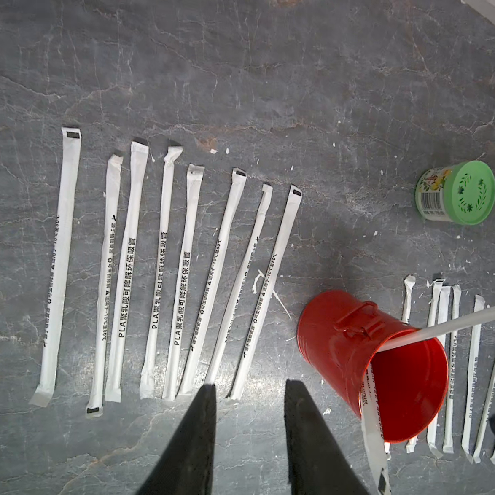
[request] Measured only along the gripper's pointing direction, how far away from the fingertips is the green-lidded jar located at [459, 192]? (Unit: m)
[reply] 0.243
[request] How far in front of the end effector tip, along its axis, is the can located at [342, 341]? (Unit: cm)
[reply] 12.8
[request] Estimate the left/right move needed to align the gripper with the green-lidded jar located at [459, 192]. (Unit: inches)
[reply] 9.1 to the right
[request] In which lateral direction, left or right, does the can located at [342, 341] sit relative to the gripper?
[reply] right
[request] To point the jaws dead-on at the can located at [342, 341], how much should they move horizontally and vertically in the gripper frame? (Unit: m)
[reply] 0.082 to the right; 0.102 down
